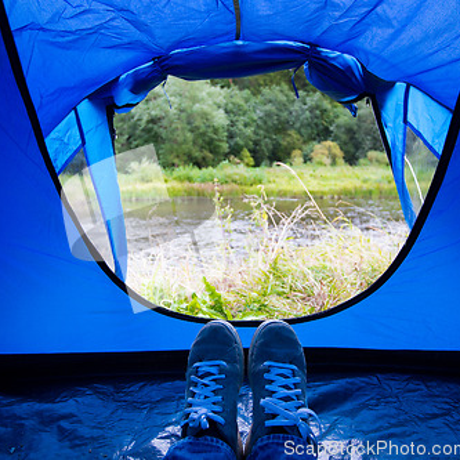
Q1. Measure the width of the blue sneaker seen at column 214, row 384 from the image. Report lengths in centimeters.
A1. 9.6 cm

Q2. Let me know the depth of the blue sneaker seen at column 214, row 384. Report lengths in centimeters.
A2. 103.1 cm

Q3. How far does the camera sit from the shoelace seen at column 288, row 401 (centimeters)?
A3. 103.1 cm

